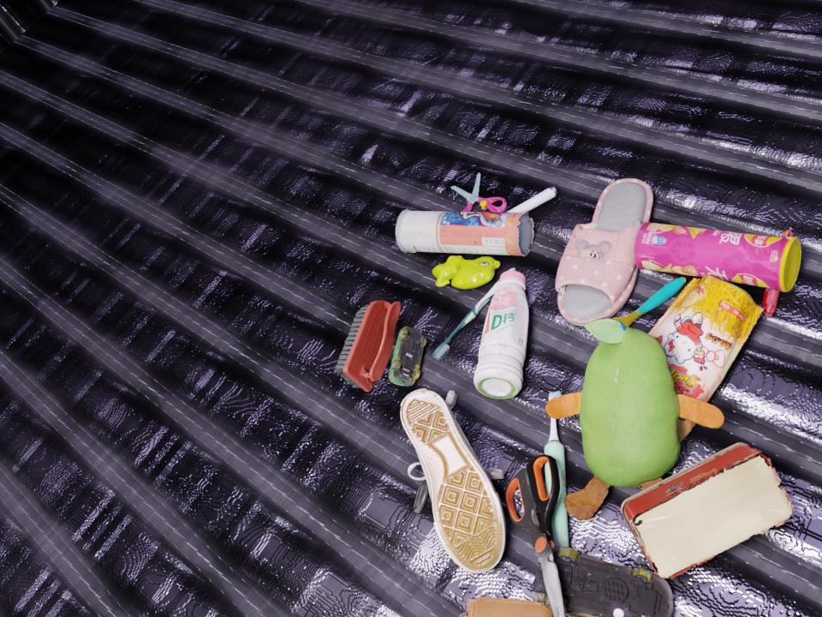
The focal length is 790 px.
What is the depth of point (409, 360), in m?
1.151
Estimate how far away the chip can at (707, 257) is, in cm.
107.4
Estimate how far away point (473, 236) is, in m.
1.221
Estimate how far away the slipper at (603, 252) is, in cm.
116.6
